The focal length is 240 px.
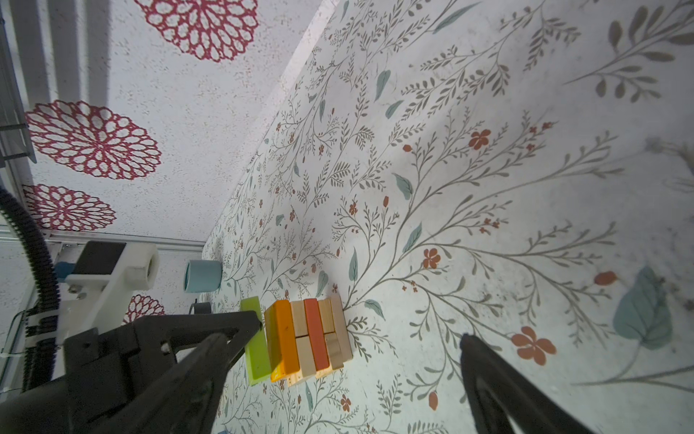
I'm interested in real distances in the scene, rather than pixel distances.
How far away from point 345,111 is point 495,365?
29.1 cm

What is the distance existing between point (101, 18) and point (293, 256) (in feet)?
1.440

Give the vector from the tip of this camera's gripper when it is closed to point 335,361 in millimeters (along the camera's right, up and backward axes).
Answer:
(-8, -80, -131)

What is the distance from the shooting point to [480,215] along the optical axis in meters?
0.169

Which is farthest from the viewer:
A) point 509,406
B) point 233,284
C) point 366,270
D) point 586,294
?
point 233,284

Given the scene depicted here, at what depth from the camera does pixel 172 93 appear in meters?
0.468

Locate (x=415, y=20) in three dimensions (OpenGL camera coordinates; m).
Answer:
(0.070, 0.179, -0.242)

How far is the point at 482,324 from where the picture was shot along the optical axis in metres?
0.158

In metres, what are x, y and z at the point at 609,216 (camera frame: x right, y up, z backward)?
(0.133, -0.002, -0.122)

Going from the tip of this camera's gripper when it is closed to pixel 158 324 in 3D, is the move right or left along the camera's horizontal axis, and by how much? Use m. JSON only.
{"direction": "left", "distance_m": 0.124}

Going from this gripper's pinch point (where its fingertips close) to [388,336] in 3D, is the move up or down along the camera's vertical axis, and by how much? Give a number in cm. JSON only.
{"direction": "down", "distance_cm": 5.2}

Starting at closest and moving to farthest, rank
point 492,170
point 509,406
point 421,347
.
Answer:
point 509,406 → point 492,170 → point 421,347

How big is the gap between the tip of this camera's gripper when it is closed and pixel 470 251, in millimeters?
120

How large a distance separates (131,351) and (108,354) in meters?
0.011

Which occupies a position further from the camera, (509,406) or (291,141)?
(291,141)

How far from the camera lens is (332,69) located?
351 mm

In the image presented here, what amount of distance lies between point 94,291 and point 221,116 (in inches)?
17.21

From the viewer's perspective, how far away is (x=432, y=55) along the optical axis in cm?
22.0

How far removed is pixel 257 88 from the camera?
49.7 cm

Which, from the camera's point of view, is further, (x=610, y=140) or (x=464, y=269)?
(x=464, y=269)

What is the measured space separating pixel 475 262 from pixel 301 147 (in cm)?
30.6

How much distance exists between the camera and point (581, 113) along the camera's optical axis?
0.136 meters

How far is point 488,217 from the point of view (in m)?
0.164

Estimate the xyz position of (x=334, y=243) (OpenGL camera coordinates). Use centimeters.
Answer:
(-1.2, -3.6, -28.9)

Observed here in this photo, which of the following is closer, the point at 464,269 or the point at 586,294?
the point at 586,294

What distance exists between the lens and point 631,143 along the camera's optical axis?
0.392 feet

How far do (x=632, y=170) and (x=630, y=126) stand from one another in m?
0.022
